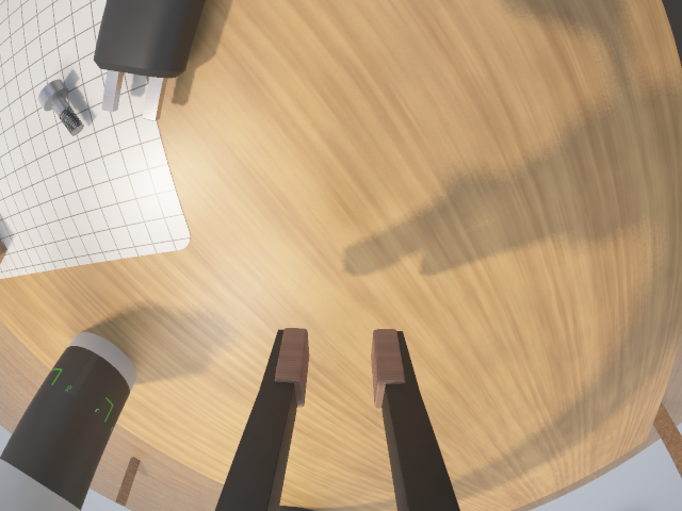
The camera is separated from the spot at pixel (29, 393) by 1414 millimeters.
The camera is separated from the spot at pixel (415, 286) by 171 millimeters.
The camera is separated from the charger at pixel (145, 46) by 87 millimeters.
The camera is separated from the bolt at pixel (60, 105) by 106 millimeters.
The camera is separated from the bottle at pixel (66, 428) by 133 millimeters.
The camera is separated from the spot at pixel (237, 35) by 109 millimeters.
